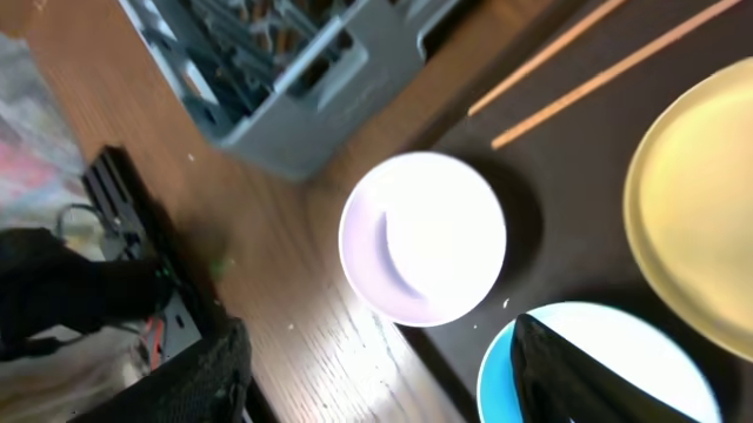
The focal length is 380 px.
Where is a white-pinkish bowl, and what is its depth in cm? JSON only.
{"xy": [424, 236], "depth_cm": 29.9}
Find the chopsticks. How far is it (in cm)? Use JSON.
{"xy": [602, 79], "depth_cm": 27.1}
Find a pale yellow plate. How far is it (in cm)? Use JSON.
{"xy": [694, 223], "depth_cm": 23.8}
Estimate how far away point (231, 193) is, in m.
0.402
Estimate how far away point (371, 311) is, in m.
0.323
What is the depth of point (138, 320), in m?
0.369
